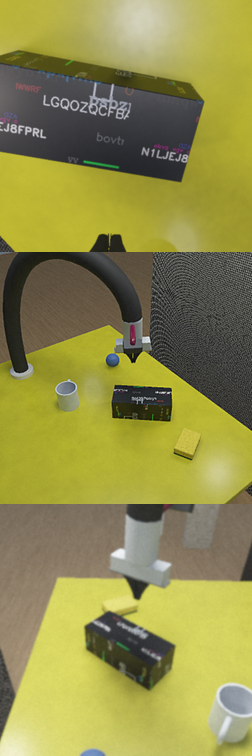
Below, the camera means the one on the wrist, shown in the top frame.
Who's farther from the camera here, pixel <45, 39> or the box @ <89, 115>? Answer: pixel <45, 39>
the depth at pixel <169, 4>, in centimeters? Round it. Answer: 30
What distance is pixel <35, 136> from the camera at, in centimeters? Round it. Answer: 27
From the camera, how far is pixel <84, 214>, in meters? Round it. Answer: 0.40
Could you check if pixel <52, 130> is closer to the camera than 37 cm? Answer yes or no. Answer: Yes.
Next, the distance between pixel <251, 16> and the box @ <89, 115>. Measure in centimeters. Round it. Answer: 20
